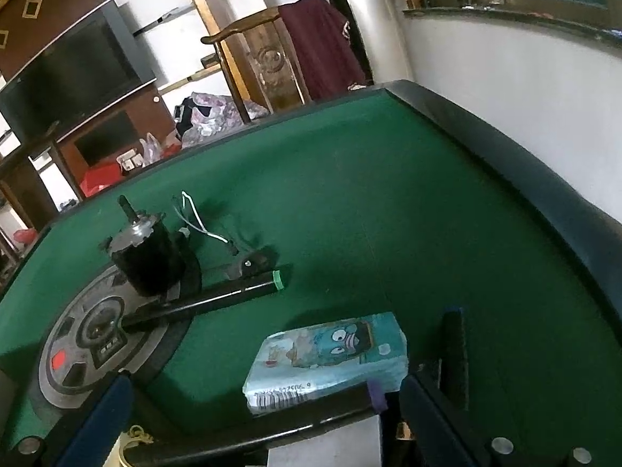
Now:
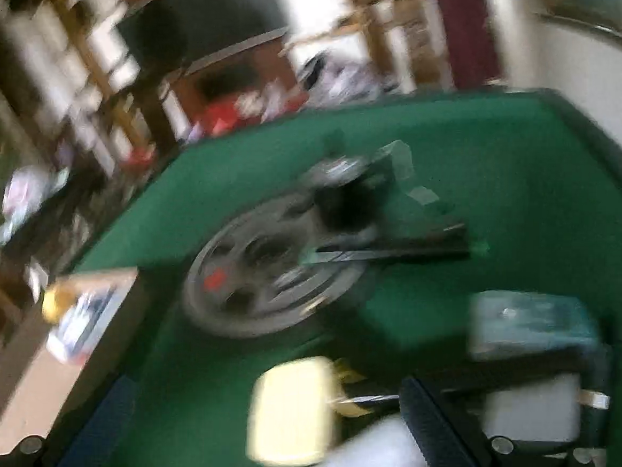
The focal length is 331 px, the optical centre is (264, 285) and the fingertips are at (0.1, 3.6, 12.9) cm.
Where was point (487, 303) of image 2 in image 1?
[271, 344]
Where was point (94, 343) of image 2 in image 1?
out of view
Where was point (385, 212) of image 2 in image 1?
[199, 259]
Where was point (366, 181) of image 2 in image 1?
[167, 236]
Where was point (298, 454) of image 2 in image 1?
out of view
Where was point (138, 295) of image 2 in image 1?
[2, 384]
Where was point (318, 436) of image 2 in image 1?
out of view
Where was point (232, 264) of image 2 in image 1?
[71, 341]
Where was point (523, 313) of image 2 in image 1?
[308, 350]
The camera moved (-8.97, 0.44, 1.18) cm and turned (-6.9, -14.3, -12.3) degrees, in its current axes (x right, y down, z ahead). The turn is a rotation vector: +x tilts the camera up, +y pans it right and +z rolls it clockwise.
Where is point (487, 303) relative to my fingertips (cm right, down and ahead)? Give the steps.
Same point in image 1: (271, 344)
Lens distortion: too large to triangulate
Depth by eye ~ 16.4 cm
Right of the camera ~ 13.3 cm
Down from the camera ~ 1.0 cm
Offset = (right, down, depth) - fingertips = (13.3, 1.0, 16.4) - (0.1, 3.6, 12.9) = (13.2, -2.6, 3.5) cm
Between the fingers? no
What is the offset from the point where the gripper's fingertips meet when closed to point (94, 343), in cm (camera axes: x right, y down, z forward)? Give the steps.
Same point in image 1: out of view, so can't triangulate
Depth by eye ~ 26.6 cm
Right of the camera ~ -15.2 cm
Down from the camera ~ 5.2 cm
Offset = (right, down, depth) - fingertips = (-15.2, 5.2, 26.6) - (0.1, 3.6, 12.9) = (-15.3, 1.6, 13.7) cm
Between the fingers? no
